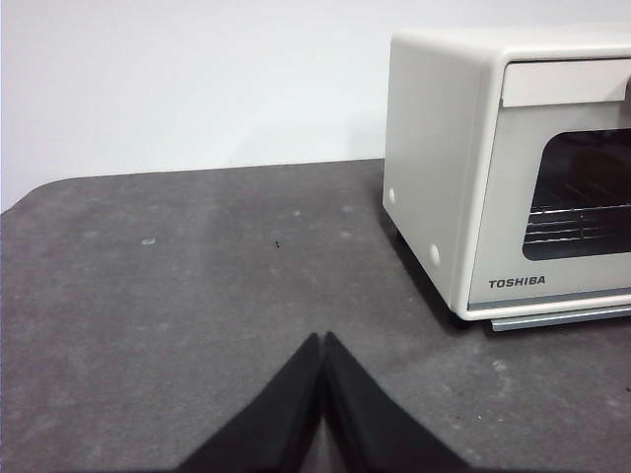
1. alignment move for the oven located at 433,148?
right 81 millimeters and up 16 millimeters
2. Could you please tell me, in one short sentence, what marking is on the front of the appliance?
The word "TOSHIBA" is printed in dark letters on the front.
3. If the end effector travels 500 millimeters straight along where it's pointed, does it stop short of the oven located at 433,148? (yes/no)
no
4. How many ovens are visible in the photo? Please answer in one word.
One
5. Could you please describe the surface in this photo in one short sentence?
It is a dark grey, flat surface with a few small specks and marks on it.
